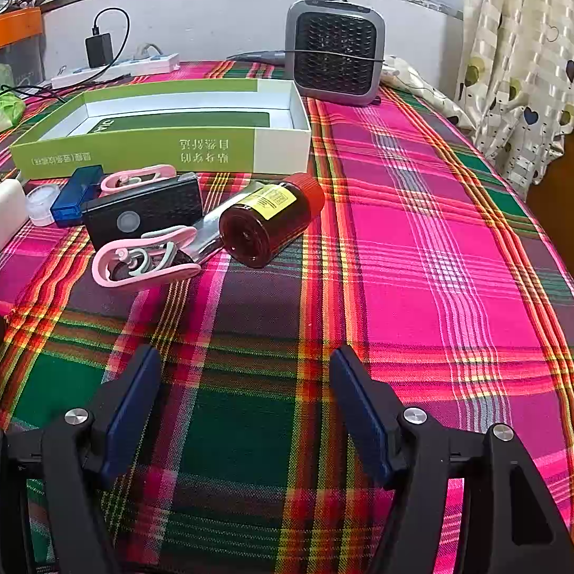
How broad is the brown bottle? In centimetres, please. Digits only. 2.8
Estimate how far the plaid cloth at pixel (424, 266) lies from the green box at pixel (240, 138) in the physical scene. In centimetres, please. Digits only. 13.8
